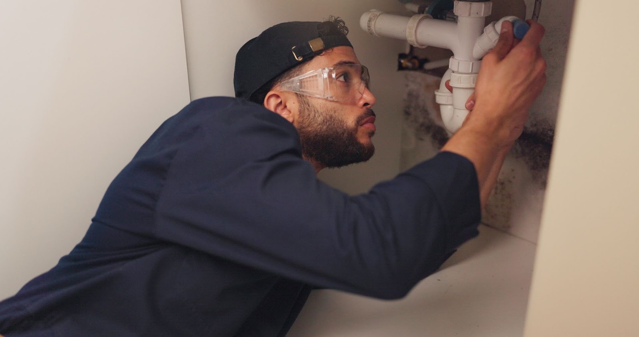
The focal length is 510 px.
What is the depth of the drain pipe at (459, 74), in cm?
99.7
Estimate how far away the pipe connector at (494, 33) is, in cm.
90.4
